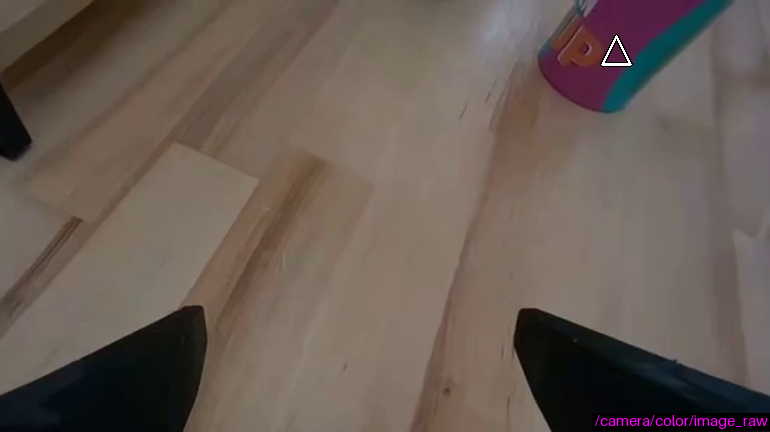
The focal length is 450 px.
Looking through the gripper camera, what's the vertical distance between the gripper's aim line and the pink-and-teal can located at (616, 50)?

7.6 cm up

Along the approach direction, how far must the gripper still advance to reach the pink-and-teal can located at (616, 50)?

~16.3 cm

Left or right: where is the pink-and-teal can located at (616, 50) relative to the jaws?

Right

